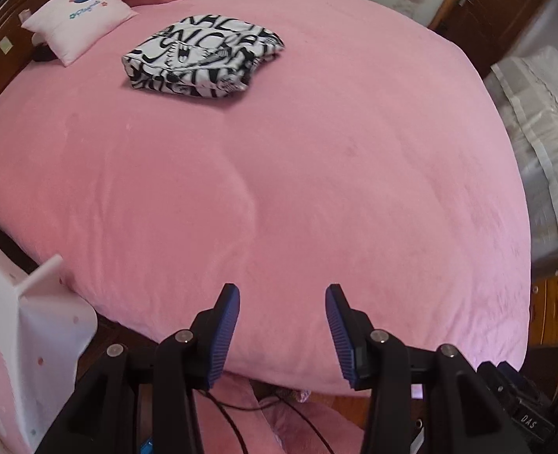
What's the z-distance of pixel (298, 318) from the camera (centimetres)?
38.3 centimetres, roughly.
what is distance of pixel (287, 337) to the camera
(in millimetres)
Roughly 370 millimetres.
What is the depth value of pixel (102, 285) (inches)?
Looks like 14.5 inches.
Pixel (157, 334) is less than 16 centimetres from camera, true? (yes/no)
No.
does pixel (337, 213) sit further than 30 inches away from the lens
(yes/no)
No.
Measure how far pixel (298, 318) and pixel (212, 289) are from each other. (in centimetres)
Close to 15.5 centimetres.
